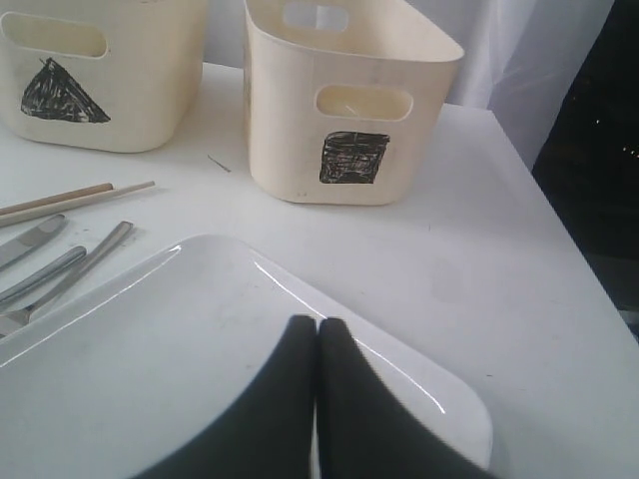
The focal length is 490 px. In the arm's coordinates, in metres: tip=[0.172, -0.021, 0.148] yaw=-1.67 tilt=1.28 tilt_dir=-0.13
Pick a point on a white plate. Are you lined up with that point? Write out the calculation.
White plate: pixel (151, 348)
Going straight down, the gripper lands: below the image
Gap right in the image: about -0.079 m
Gap up in the image: about 0.108 m
Image right, in the arm's axes = (cos(yaw), sin(yaw)) = (cos(-1.67), sin(-1.67)) = (-0.099, -0.995)
Image up, in the arm's axes = (-sin(yaw), cos(yaw)) = (0.995, -0.099)
Move = gap right * image right + gap up * image up = -0.079 * (-0.099, -0.995) + 0.108 * (0.995, -0.099) = (0.115, 0.068) m
Target = tip + move = (0.172, -0.021) + (0.115, 0.068) = (0.287, 0.047) m
Distance to move = sqrt(0.115^2 + 0.068^2) = 0.134 m
Lined up (within 0.02 m)? 0.134 >= 0.02, so no
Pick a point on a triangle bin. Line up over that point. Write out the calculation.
Triangle bin: pixel (120, 89)
Going straight down, the gripper lands: below the image
Gap right in the image: about -0.149 m
Gap up in the image: about 0.304 m
Image right, in the arm's axes = (cos(yaw), sin(yaw)) = (cos(-1.67), sin(-1.67)) = (-0.099, -0.995)
Image up, in the arm's axes = (-sin(yaw), cos(yaw)) = (0.995, -0.099)
Move = gap right * image right + gap up * image up = -0.149 * (-0.099, -0.995) + 0.304 * (0.995, -0.099) = (0.317, 0.118) m
Target = tip + move = (0.172, -0.021) + (0.317, 0.118) = (0.489, 0.097) m
Distance to move = sqrt(0.317^2 + 0.118^2) = 0.338 m
Lined up already (within 0.02 m)? 0.338 >= 0.02, so no
